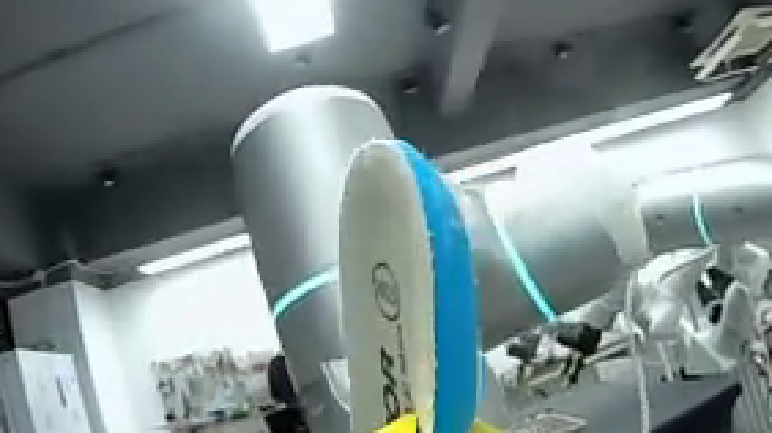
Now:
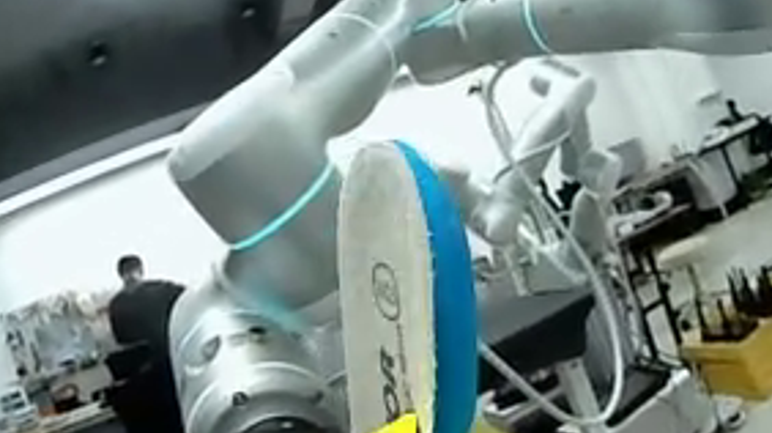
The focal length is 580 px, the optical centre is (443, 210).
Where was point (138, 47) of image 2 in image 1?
hidden
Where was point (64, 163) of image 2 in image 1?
[228, 227]
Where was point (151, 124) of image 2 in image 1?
hidden
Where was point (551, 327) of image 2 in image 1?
[702, 413]
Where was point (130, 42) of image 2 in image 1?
hidden
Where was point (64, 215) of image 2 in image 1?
[225, 275]
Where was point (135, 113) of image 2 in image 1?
hidden
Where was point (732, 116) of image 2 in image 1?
out of view
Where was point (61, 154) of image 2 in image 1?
[225, 219]
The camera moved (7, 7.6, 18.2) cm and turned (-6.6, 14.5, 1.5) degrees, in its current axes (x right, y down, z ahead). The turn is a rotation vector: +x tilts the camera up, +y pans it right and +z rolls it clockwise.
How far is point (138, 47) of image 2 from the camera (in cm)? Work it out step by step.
Match in image 1: hidden, so can't triangulate
Depth ≈ 403.3 cm
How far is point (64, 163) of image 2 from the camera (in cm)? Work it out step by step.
Match in image 1: (228, 227)
Lens distortion: too large to triangulate
Depth ≈ 383.8 cm
